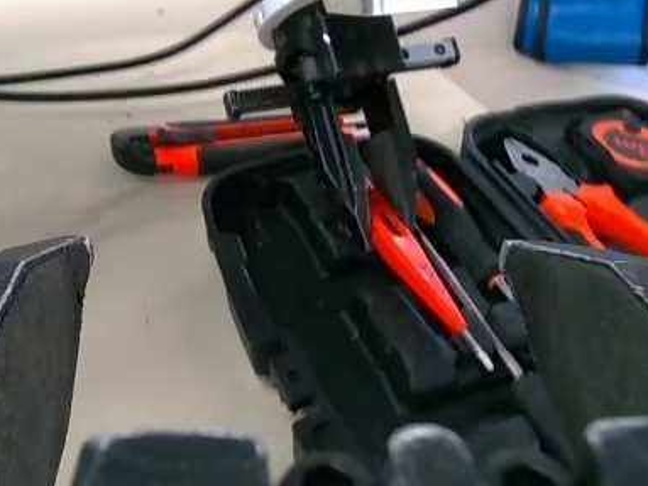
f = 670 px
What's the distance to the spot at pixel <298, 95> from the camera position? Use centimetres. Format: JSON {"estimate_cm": 29.9}
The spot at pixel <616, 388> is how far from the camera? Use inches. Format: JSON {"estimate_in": 3.1}
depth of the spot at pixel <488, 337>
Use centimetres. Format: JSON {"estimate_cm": 27.9}
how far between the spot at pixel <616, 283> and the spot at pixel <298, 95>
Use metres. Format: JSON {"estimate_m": 0.236}
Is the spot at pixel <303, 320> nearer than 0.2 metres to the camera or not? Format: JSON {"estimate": false}
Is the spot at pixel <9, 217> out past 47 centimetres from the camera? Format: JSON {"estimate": false}
